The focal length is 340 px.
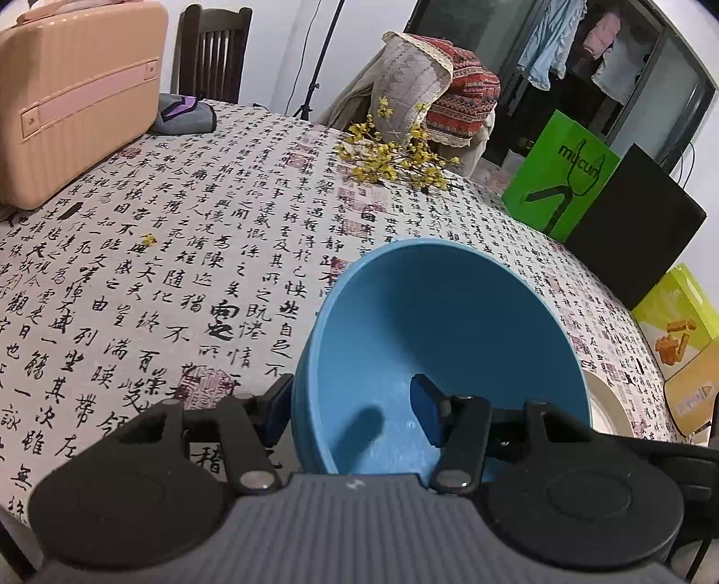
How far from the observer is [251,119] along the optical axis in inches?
24.07

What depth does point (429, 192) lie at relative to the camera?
61.9cm

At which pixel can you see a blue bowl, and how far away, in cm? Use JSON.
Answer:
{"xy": [432, 341], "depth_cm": 19.5}

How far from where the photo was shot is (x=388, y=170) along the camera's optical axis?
0.546 m

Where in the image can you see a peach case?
[76, 99]

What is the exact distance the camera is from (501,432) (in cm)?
9.4

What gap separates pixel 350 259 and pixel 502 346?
0.809 feet

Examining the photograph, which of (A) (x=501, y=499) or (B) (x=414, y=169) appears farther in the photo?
(B) (x=414, y=169)

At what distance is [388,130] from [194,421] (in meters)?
1.120

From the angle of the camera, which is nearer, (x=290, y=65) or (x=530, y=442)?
(x=530, y=442)

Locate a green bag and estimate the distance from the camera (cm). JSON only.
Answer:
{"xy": [562, 175], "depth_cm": 61.2}

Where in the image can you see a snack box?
(673,314)

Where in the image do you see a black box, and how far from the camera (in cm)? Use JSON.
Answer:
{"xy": [637, 228], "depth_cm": 58.5}

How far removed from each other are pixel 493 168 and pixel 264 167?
3.563 meters

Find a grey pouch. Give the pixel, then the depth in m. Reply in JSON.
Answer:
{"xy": [184, 114], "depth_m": 0.504}

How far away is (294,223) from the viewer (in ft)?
1.352

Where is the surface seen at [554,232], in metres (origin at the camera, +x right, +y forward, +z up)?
(0.490, 0.722, 0.164)

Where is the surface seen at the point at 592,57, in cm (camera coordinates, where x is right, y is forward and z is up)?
(196.3, 171.1, 201.3)

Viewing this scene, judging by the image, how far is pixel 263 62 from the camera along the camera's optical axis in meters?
1.302

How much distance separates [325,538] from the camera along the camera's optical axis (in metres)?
0.046

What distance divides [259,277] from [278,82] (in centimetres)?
179.6

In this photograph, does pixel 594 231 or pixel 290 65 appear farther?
pixel 290 65

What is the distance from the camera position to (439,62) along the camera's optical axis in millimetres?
902
